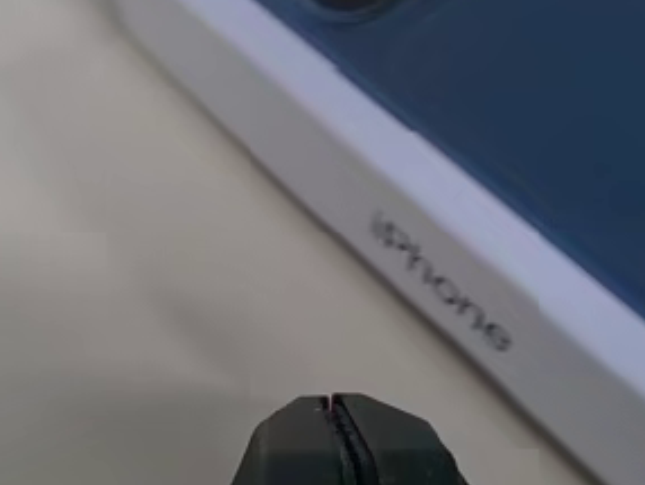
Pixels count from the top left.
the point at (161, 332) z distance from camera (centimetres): 13.6
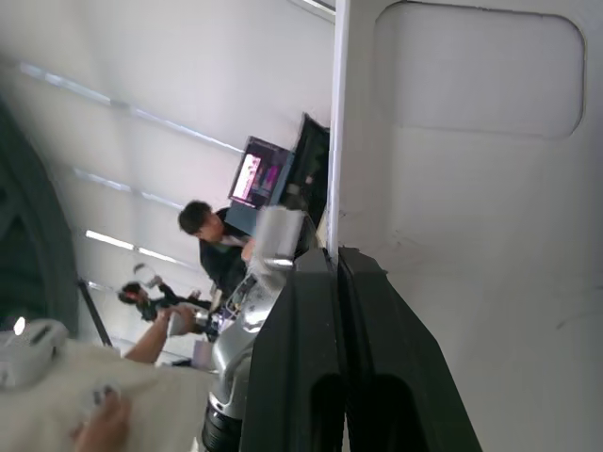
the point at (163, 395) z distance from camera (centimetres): 87.1
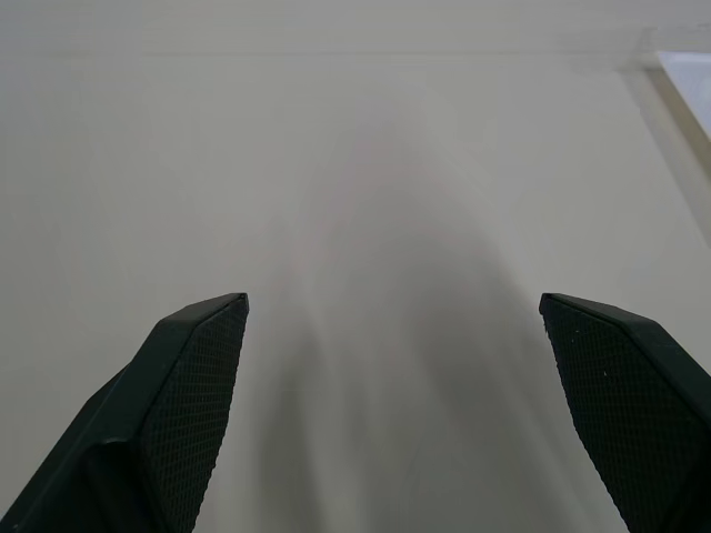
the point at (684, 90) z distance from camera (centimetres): 24.1
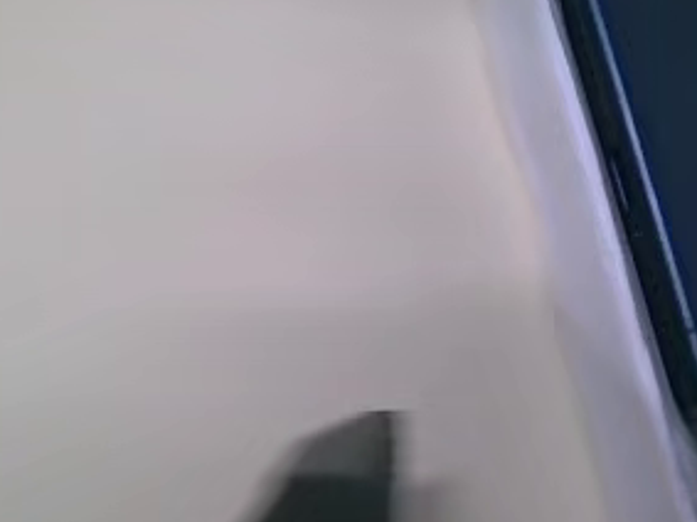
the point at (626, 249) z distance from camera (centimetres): 10.9
